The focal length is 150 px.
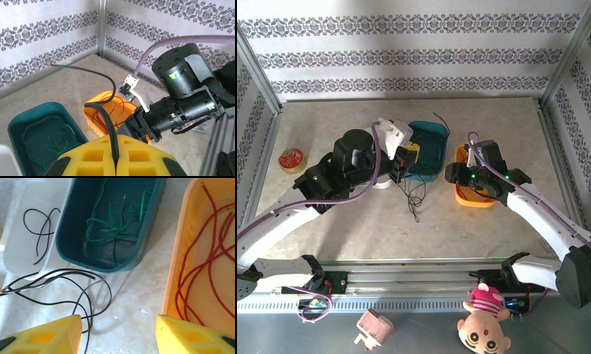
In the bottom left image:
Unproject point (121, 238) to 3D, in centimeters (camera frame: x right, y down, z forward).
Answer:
(0.7, -5.6, 27.5)

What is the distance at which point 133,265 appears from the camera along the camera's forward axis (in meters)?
0.227

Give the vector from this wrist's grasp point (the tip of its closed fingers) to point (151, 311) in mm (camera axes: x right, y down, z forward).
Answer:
(54, 35, 138)

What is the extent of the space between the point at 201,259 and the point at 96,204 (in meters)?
0.234

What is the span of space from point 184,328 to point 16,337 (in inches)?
3.11

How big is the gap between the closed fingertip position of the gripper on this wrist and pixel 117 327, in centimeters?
17.3

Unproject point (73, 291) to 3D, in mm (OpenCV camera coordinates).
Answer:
(-95, 52, 308)

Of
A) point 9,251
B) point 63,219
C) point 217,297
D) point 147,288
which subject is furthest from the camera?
point 9,251

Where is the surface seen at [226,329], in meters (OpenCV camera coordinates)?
(0.140, 0.079, 0.183)

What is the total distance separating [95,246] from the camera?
0.299 meters

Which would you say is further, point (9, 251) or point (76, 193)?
point (9, 251)

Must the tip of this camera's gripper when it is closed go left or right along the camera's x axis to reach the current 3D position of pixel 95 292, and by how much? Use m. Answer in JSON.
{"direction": "left", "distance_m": 0.044}

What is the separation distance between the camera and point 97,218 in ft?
1.010

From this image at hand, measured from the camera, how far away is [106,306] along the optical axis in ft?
0.874

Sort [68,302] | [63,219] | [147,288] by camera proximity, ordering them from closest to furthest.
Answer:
[147,288], [63,219], [68,302]

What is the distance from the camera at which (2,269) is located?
1.465 ft

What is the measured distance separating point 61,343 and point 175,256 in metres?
0.147

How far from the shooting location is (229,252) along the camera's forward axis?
0.195 m

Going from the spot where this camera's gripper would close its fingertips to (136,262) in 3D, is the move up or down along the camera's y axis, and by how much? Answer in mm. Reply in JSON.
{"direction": "up", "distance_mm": 43}

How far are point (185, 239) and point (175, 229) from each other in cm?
4.7

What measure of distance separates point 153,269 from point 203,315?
0.096m

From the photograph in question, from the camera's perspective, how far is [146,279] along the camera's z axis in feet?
0.798

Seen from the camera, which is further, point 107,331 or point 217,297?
point 107,331

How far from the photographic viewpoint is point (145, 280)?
0.800 ft

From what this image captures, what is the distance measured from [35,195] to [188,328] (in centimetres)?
43.4

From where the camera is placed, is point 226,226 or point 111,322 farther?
point 111,322

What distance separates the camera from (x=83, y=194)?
0.285m
